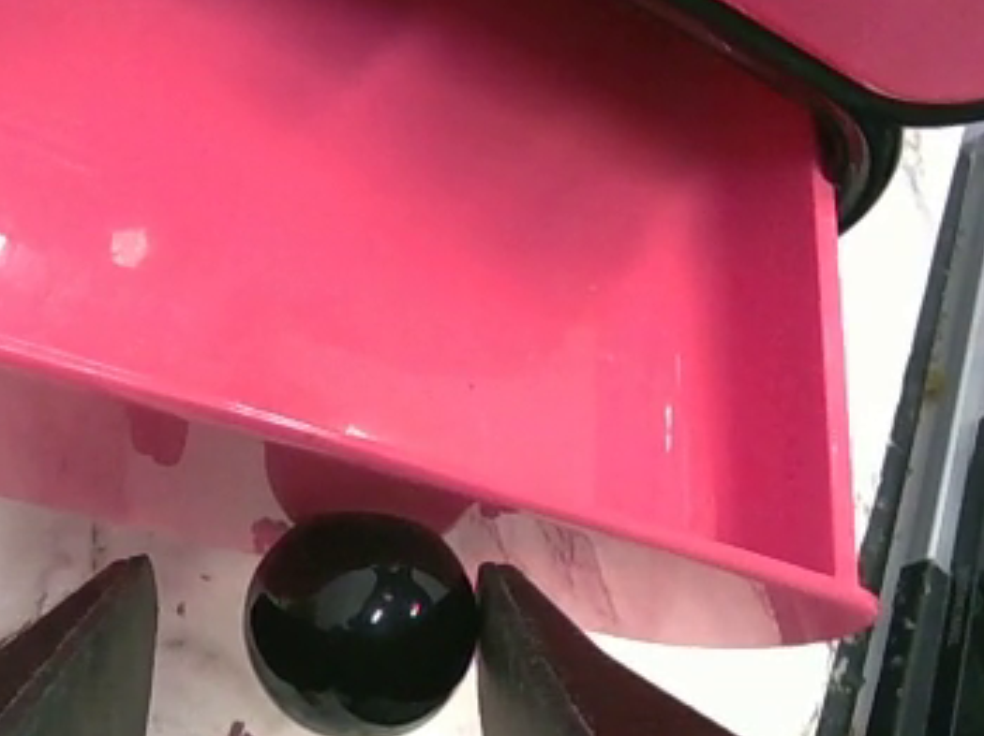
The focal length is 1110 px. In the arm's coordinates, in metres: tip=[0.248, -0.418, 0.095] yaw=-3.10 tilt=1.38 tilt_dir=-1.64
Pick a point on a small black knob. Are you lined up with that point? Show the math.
Small black knob: at (364, 610)
Going straight down, the gripper lands at: (313, 588)
Gap right in the picture ≈ 0.000 m
Gap up in the picture ≈ -0.008 m
Picture right, in the arm's axes = (cos(yaw), sin(yaw)) = (cos(-3.10), sin(-3.10)) = (-0.999, -0.042)
Picture up, in the arm's axes = (-sin(yaw), cos(yaw)) = (0.042, -0.999)
Move = gap right × picture right + gap up × picture up = 0.000 × (-0.999, -0.042) + (-0.008) × (0.042, -0.999) = (0.000, 0.008) m
New position = tip + move = (0.248, -0.418) + (0.000, 0.008) = (0.248, -0.410) m
Length of the move = √(0.000² + 0.008²) = 0.008 m
Lined up (within 0.02 m)? 0.008 < 0.02, so yes
